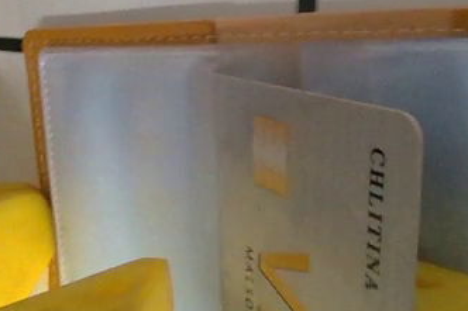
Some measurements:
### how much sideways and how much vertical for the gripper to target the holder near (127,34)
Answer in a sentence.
Aligning the claw with the holder near (127,34) in the gripper frame takes 30 mm left and 27 mm up.

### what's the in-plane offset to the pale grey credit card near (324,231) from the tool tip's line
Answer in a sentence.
To line the gripper up with the pale grey credit card near (324,231), it should move 7 mm right and 23 mm up.

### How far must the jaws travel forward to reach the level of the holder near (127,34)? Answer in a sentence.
Counting only the direction the gripper points, the holder near (127,34) is ahead of the jaw tips by 46 mm.

